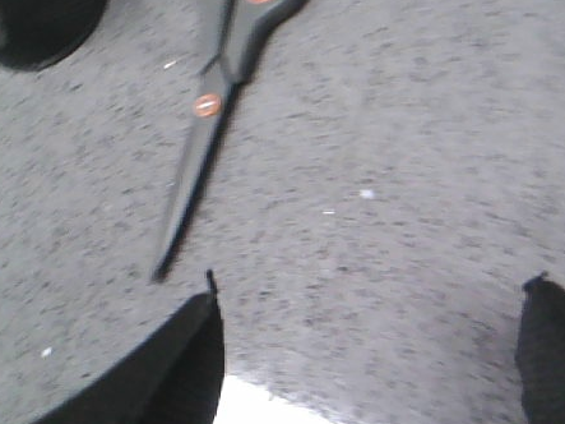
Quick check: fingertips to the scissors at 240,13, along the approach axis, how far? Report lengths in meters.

0.198

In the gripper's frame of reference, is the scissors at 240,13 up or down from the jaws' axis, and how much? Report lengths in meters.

up: 0.034

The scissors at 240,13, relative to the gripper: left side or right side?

left

